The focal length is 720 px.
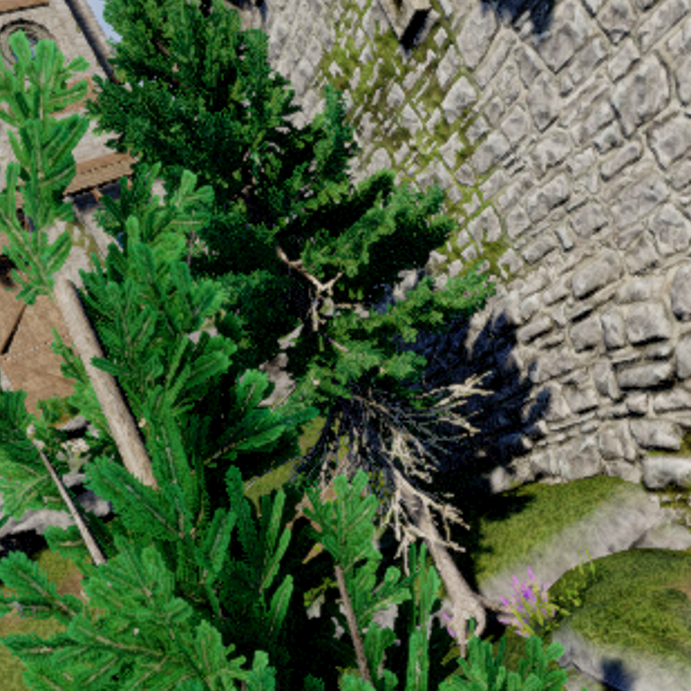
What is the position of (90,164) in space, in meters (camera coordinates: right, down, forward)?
(-9.28, -6.31, 29.14)

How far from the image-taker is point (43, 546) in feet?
58.1

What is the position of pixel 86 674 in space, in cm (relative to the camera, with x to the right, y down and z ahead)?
(-38, 48, 101)

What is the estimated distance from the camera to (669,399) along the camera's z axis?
344 inches

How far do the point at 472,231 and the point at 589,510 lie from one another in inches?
198

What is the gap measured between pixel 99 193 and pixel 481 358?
20.3 m

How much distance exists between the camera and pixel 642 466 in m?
9.40

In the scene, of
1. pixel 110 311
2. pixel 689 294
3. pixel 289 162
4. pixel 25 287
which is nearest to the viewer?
pixel 110 311

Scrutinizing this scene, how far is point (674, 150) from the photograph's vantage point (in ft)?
27.6

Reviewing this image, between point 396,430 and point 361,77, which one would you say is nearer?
point 396,430

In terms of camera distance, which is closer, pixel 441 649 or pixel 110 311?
pixel 110 311

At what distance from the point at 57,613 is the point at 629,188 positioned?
30.0ft

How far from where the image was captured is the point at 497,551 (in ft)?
32.6

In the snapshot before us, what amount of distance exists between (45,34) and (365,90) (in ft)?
71.3

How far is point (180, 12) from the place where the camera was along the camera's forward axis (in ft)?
33.3

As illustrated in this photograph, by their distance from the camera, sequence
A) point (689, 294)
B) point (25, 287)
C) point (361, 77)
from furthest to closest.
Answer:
1. point (361, 77)
2. point (689, 294)
3. point (25, 287)

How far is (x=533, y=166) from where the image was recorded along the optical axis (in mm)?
10391

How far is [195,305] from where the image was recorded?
154 cm

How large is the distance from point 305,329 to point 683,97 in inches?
219

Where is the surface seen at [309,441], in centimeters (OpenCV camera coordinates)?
(-101, 295, 2111)

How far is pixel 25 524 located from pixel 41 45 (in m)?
17.7

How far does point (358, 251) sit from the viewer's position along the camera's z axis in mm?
9156

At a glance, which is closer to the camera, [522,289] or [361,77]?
[522,289]
